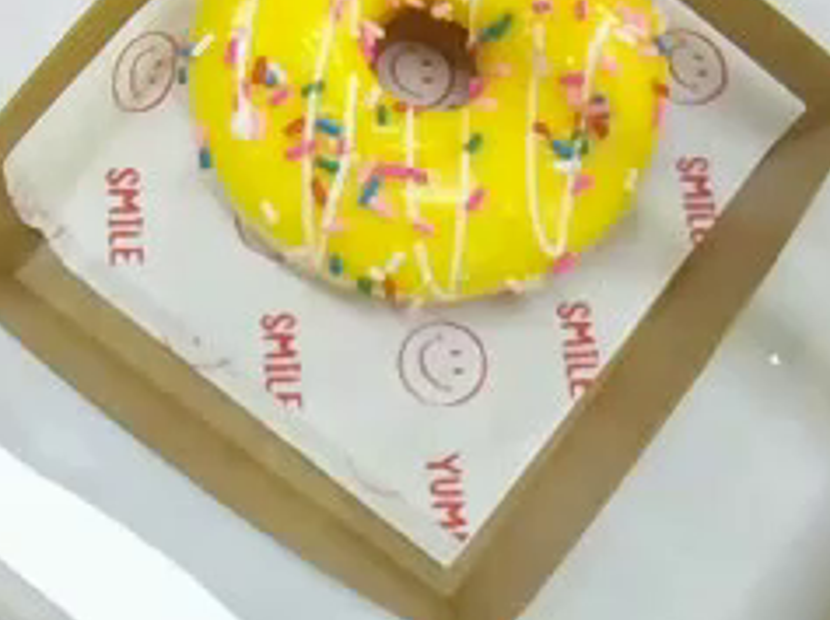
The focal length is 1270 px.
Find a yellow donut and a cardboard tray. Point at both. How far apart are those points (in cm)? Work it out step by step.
Yellow donut: pixel (400, 201), depth ≈ 22.8 cm
Cardboard tray: pixel (464, 597), depth ≈ 23.8 cm
Difference across the image ≈ 7.4 cm
Depth difference = 23.8 − 22.8 = 1.0 cm
Distance = √(difference across the image² + depth difference²) = √(7.4² + 1.0²) = 7.5 cm
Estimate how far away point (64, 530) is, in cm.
24.1
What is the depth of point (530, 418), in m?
0.25
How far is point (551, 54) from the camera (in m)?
0.23
